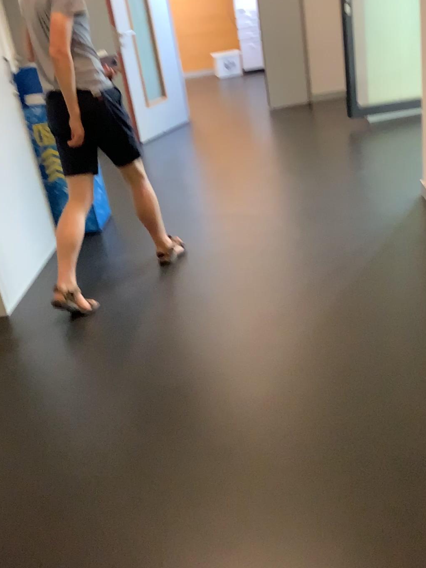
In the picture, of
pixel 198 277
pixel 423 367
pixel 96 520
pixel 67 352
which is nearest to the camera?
pixel 96 520

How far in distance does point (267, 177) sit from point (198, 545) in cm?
336

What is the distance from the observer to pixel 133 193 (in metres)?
3.47

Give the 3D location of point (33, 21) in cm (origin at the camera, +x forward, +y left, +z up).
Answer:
(305, 81, 119)

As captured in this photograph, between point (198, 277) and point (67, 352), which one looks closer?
point (67, 352)

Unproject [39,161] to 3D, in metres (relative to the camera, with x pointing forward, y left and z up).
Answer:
(4.12, 1.06, 0.75)

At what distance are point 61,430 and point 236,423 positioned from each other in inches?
26.0

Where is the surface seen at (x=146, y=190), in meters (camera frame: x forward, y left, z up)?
(3.48, 0.35, 0.49)

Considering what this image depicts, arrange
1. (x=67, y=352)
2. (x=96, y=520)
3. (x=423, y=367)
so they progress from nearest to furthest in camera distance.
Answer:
(x=96, y=520)
(x=423, y=367)
(x=67, y=352)

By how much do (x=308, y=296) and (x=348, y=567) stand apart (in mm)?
1539

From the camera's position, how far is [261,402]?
2.42 m

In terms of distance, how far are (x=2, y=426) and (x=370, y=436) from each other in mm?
1378

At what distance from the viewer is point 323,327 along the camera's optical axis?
282 centimetres

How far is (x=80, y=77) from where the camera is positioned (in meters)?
3.06

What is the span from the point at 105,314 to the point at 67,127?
0.91 meters

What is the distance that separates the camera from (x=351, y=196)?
418cm

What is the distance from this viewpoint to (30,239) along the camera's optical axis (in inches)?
153

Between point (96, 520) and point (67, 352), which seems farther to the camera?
point (67, 352)

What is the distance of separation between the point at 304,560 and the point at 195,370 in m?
1.05

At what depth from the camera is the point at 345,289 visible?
309 centimetres

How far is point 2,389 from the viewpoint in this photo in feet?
9.19

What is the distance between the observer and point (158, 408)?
2.50 m
